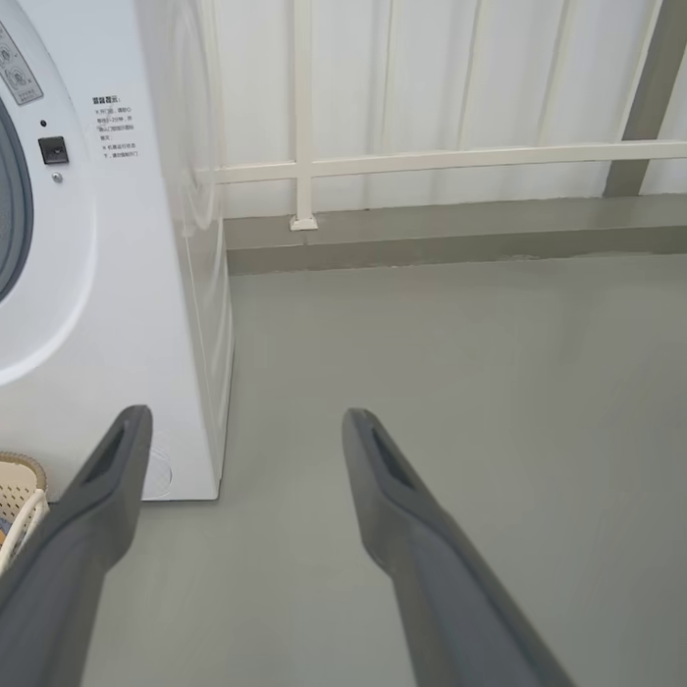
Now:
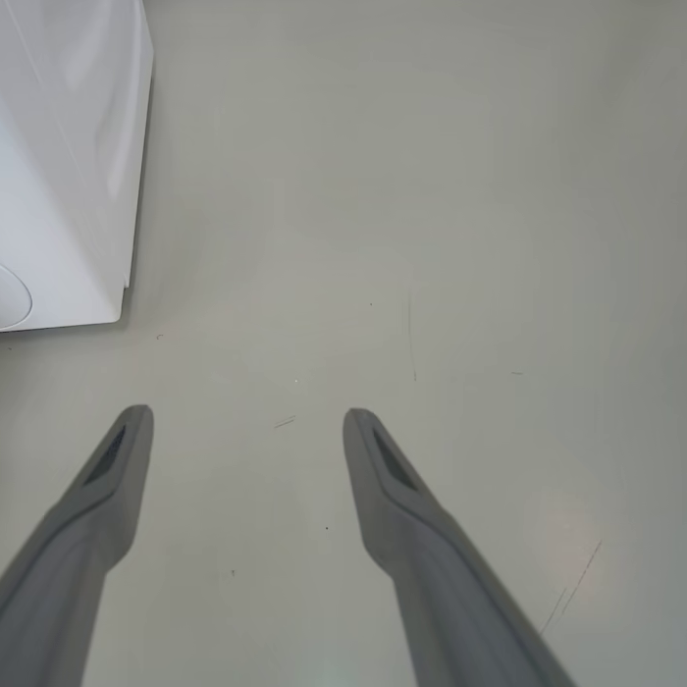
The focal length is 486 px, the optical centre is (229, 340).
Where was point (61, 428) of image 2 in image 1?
[173, 569]
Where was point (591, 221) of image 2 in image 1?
[531, 451]
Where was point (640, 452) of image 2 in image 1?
[567, 606]
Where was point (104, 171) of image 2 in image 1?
[219, 404]
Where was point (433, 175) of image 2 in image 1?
[424, 415]
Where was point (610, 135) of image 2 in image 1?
[545, 393]
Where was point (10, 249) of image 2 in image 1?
[173, 446]
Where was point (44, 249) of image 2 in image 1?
[192, 448]
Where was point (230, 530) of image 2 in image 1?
[289, 644]
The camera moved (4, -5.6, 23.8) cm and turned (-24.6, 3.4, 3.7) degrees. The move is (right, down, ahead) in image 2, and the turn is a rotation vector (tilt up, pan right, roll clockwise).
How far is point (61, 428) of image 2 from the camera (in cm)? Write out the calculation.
In image 1: (173, 569)
Lens distortion: small
With the camera's turn undone = (173, 569) rotated by (24.6, -3.4, -3.7) degrees = (157, 350)
Parallax in x = 157 - 61 = 96 px
Pixels from centre = 157 - 229 = -72 px
Depth = (focal length * move right - pixels from centre * move ahead) / parallax = (486 * 4 - (-72) * 23.8) / 96 = (1944 - (-1713.6)) / 96 = 3657.6 / 96 = 38.1 cm
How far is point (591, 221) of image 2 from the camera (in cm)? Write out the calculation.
In image 1: (531, 451)
Lens distortion: too large to triangulate
Estimated depth ~ 43.1 cm
